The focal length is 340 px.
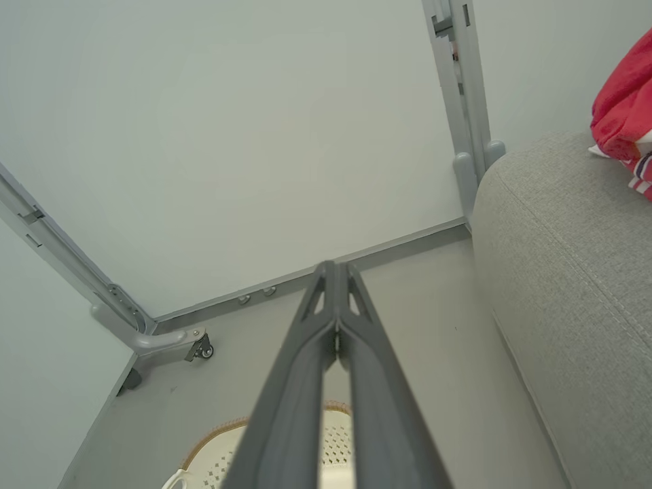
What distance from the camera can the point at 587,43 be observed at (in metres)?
0.565

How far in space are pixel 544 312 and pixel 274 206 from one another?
0.577 meters

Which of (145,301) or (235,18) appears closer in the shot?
(235,18)

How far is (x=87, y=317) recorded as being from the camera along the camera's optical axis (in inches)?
29.79

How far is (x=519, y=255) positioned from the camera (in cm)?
33.6

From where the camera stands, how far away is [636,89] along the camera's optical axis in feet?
0.798

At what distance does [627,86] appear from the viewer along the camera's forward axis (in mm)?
245

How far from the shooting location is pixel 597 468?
236 mm

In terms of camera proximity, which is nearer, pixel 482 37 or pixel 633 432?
pixel 633 432

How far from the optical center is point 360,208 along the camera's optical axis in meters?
0.758

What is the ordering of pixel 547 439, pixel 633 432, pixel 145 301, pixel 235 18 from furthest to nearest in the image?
1. pixel 145 301
2. pixel 235 18
3. pixel 547 439
4. pixel 633 432

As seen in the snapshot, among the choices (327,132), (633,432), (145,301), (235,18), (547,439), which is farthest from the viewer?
(145,301)

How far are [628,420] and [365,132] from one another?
0.582 m

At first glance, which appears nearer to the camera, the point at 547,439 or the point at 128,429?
the point at 547,439

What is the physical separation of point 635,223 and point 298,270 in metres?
0.688

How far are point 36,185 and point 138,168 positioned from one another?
0.827 ft

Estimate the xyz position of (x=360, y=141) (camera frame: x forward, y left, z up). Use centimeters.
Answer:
(67.5, -7.1, 20.8)

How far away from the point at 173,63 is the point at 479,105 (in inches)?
22.67

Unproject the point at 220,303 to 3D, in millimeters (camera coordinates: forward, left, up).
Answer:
(1016, 321, -182)

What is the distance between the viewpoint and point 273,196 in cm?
74.2

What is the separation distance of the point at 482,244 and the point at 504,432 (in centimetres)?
27.1

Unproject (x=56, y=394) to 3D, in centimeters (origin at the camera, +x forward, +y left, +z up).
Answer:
(64.6, 54.0, -30.2)

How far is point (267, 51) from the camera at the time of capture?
58.7 cm
